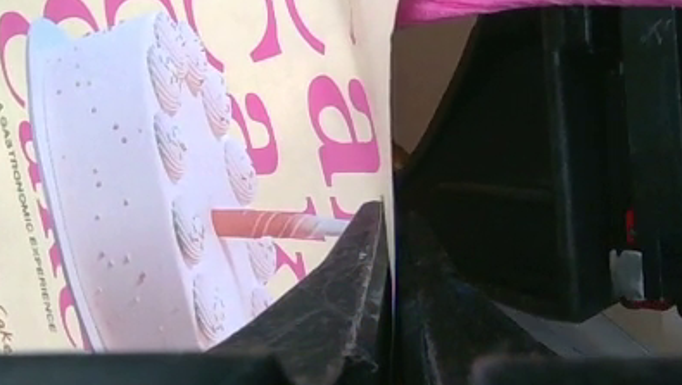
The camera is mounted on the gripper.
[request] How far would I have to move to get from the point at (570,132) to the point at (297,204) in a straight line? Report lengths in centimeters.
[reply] 6.9
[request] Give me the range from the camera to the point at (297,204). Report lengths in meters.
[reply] 0.179
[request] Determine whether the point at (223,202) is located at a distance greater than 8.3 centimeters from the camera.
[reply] Yes.
